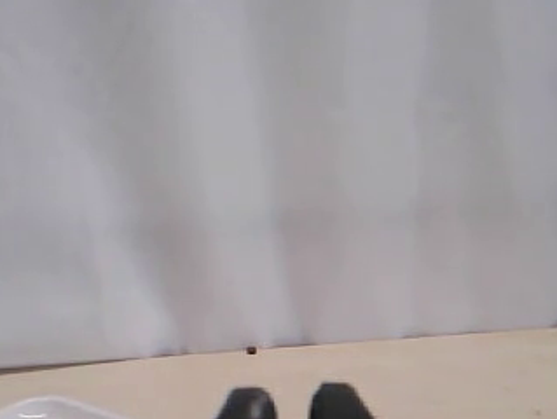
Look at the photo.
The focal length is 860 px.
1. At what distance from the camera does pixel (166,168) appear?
about 0.650 m
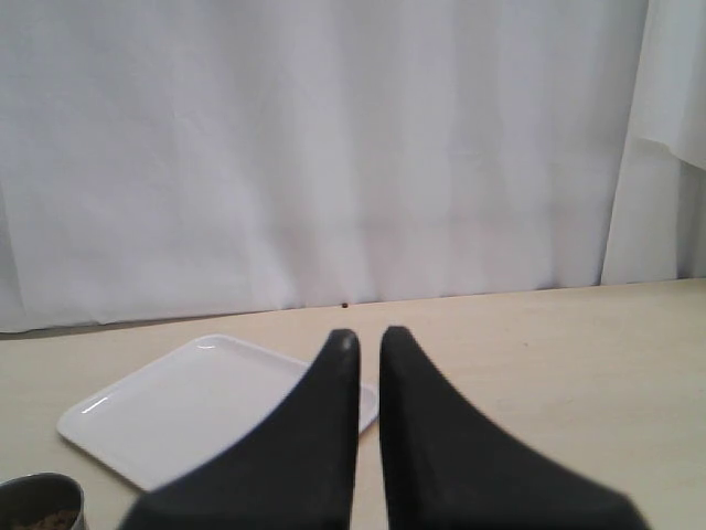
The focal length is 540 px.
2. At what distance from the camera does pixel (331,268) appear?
about 0.689 m
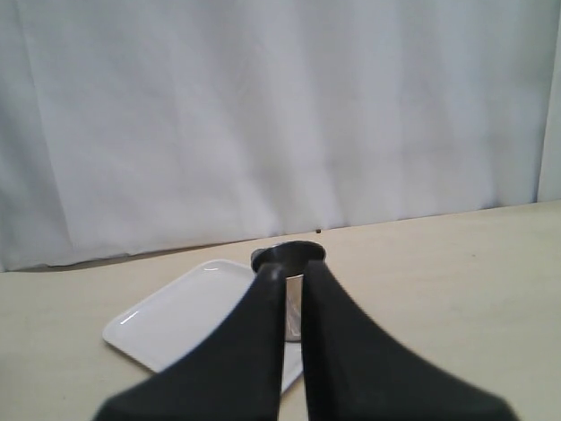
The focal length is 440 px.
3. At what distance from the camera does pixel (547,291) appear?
about 0.496 m
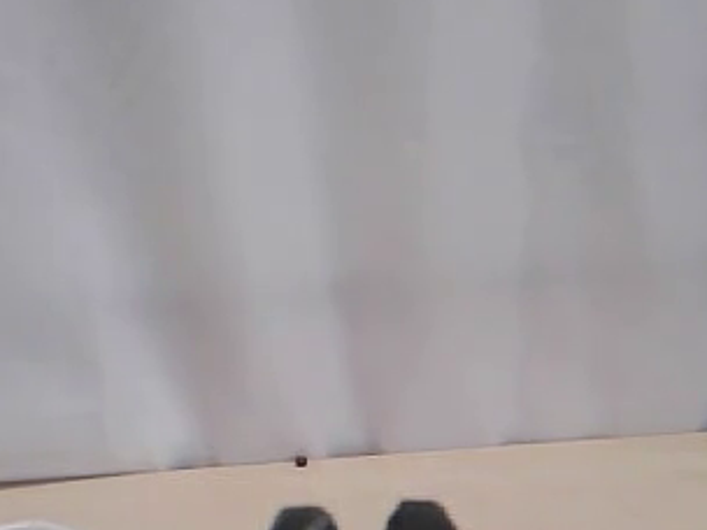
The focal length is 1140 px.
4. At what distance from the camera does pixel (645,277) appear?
about 0.689 m
